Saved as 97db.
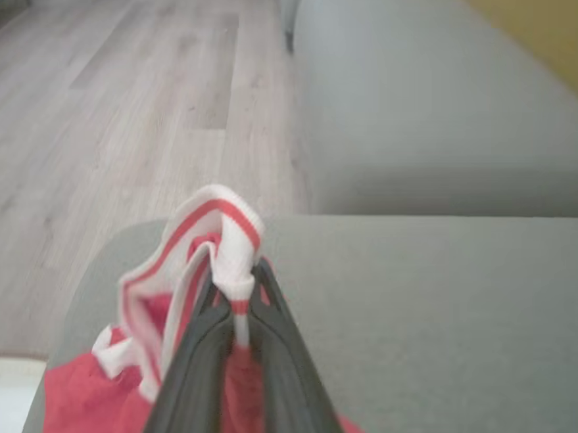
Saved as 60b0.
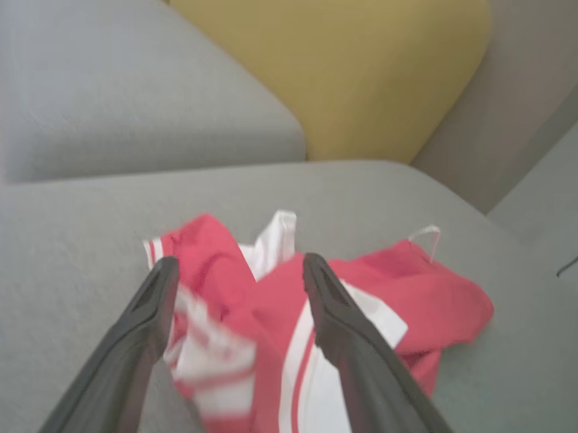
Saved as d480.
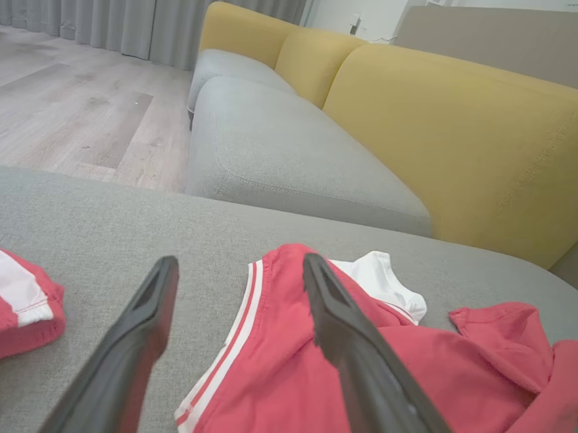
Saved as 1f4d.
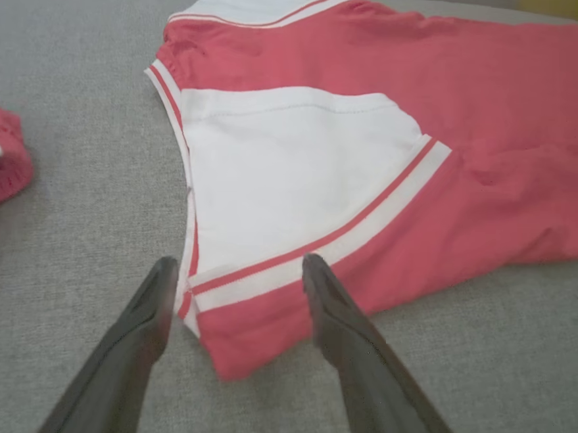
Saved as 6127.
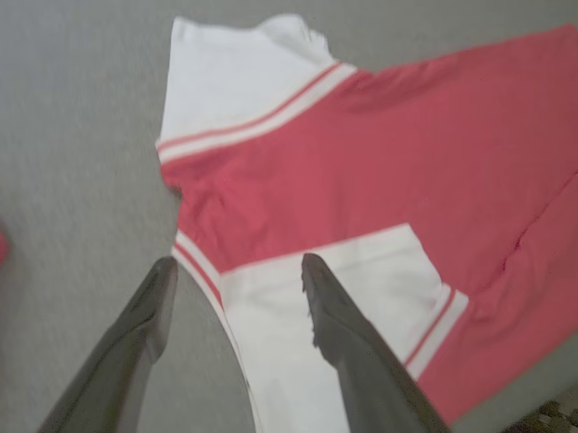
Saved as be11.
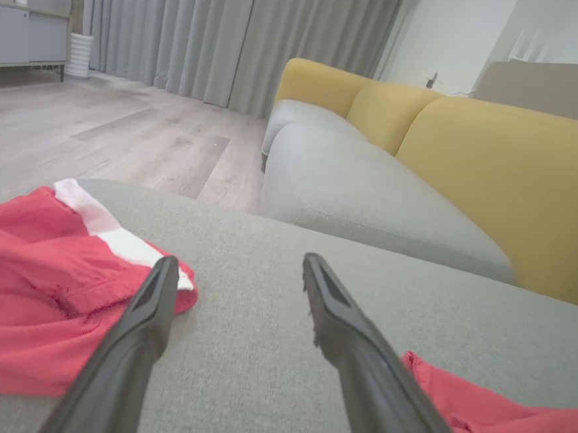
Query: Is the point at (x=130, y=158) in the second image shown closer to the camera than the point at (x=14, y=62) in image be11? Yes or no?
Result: Yes
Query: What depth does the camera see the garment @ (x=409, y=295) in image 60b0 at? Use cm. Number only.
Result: 28.2
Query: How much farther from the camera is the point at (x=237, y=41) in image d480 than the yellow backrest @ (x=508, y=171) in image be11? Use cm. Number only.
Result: 160.3
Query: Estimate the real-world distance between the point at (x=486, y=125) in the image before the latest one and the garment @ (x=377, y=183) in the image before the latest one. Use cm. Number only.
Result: 11.5
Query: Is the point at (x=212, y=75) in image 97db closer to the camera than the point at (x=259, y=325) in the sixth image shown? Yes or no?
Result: No
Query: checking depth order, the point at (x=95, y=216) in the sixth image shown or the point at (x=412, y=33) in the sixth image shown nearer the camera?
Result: point at (x=95, y=216) in the sixth image shown
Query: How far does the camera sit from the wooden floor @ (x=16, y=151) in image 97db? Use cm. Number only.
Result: 103.1
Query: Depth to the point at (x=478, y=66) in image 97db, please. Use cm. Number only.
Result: 80.4
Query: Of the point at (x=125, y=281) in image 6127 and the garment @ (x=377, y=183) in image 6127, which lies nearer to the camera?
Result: point at (x=125, y=281) in image 6127
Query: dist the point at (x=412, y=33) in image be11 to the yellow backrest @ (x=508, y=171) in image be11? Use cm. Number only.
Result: 246.4
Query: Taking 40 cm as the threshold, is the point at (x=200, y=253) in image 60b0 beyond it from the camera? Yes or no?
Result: No
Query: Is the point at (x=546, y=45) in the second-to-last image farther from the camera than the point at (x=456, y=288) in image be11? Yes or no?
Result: No
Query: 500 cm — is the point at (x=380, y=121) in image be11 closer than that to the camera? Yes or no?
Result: Yes
